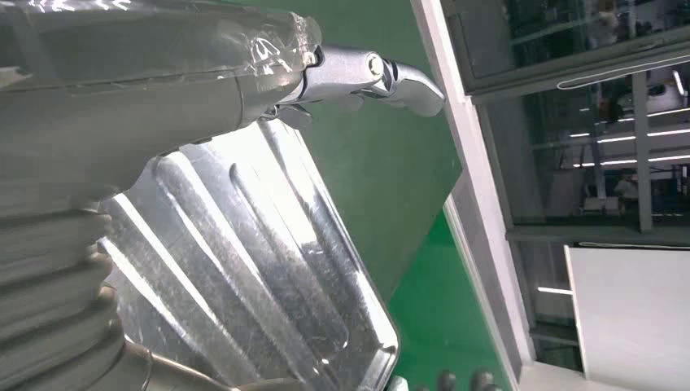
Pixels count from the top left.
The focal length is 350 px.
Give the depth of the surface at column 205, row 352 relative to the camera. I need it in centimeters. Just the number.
23.3
